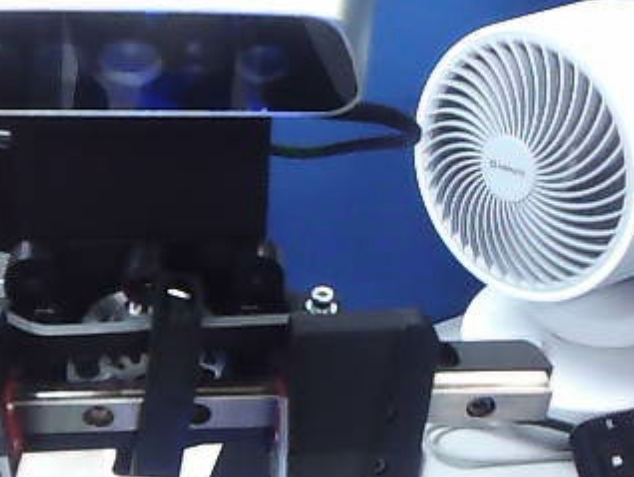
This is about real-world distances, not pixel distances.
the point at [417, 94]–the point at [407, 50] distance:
38 mm
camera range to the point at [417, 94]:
751 mm
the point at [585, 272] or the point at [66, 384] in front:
the point at [66, 384]
